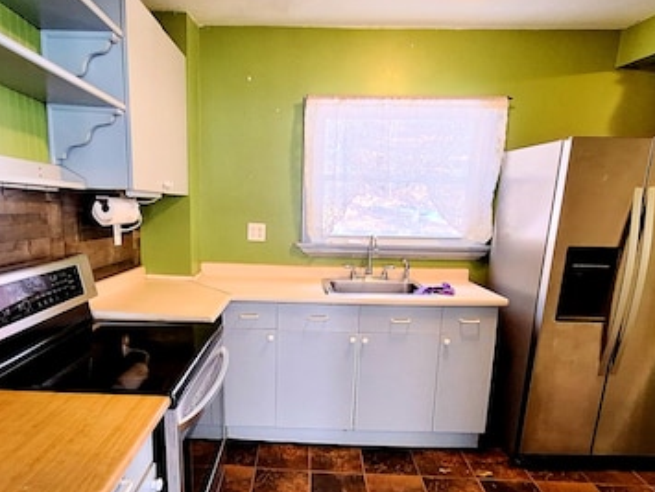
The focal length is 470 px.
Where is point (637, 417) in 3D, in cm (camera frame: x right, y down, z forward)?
(159, 92, 252)

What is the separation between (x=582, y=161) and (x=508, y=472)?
5.20 feet

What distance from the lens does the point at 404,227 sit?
3010 millimetres

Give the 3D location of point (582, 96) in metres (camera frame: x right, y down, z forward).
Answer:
(1.46, -0.83, 3.11)

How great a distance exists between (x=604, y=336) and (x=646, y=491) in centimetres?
80

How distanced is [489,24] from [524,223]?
3.88ft

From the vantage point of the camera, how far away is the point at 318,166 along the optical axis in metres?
2.95

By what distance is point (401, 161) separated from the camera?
2.99 metres

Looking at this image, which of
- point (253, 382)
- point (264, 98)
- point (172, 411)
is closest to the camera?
point (172, 411)

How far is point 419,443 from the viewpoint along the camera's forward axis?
2.64m

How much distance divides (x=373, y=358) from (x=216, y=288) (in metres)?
0.95

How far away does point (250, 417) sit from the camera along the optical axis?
250cm

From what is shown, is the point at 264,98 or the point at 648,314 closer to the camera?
the point at 648,314

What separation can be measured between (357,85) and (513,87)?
918mm

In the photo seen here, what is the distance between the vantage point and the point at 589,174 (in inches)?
93.3

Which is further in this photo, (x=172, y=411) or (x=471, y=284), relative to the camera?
(x=471, y=284)

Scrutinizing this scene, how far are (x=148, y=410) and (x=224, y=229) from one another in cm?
202

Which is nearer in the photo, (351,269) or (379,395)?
(379,395)

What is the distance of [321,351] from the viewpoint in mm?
2500

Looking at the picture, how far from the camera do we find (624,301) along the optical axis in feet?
7.88

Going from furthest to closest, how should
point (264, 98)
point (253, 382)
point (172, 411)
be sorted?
point (264, 98) → point (253, 382) → point (172, 411)

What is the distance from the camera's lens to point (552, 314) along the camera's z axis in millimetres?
2436

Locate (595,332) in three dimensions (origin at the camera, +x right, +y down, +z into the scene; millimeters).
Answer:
(1311, 463, 2462)
